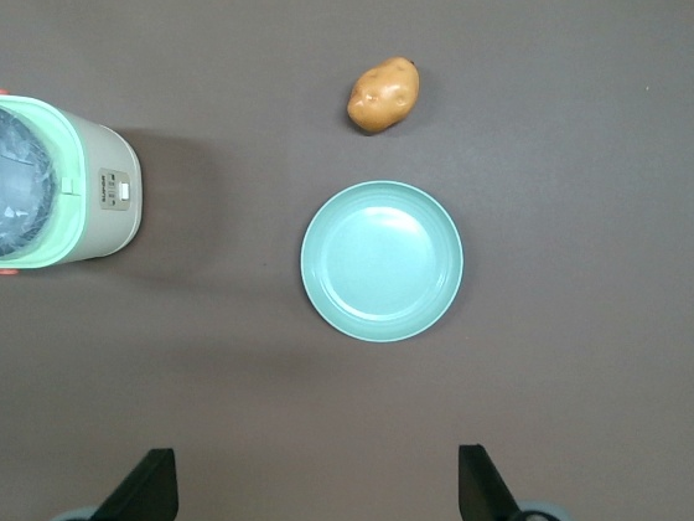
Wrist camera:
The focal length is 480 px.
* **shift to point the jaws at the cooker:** Left: 0.250 m, then up: 0.103 m
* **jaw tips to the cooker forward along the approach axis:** 0.302 m
